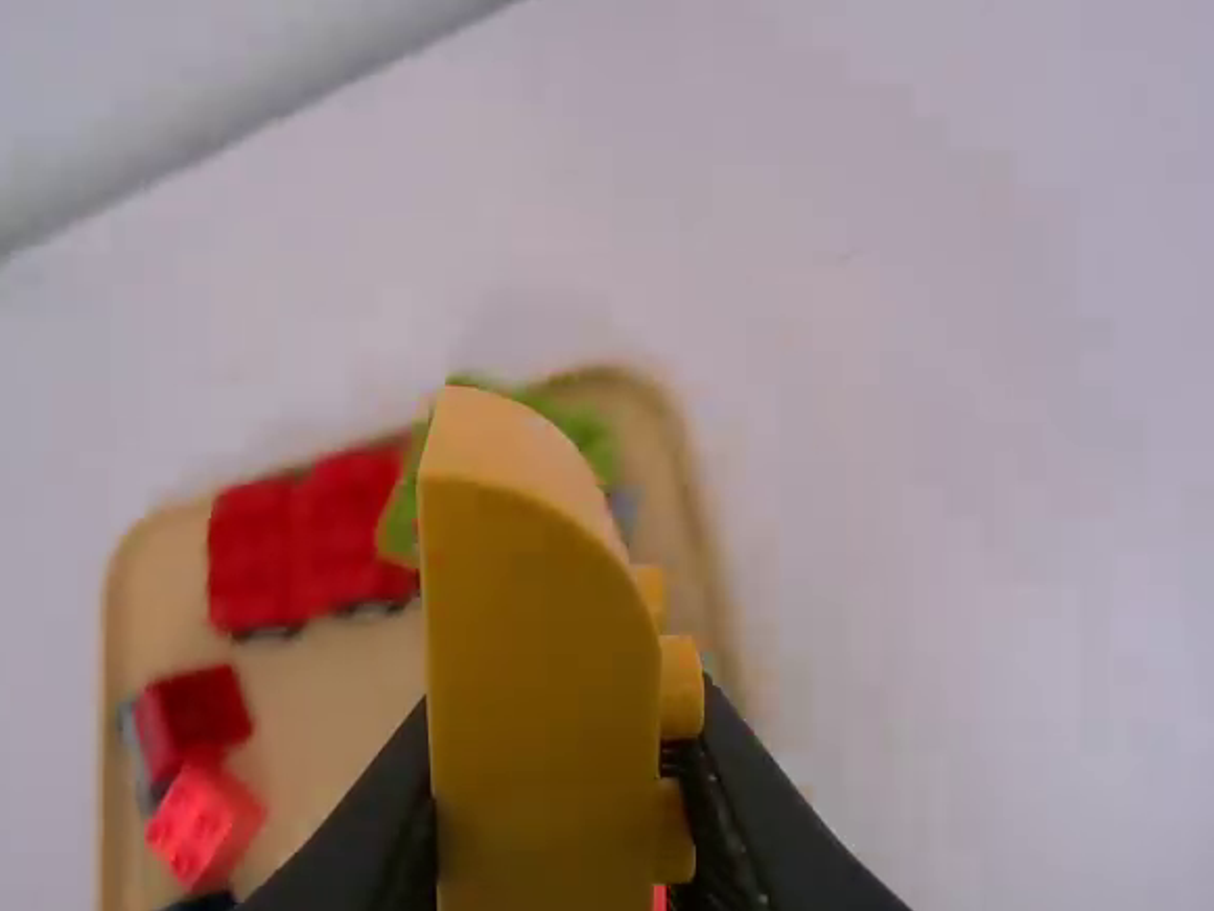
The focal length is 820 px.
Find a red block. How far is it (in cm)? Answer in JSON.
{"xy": [203, 826], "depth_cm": 29.8}
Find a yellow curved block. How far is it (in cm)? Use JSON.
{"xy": [552, 803], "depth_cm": 6.5}
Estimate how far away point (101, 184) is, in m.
0.469
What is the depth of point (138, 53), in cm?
39.2
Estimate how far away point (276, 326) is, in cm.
37.9
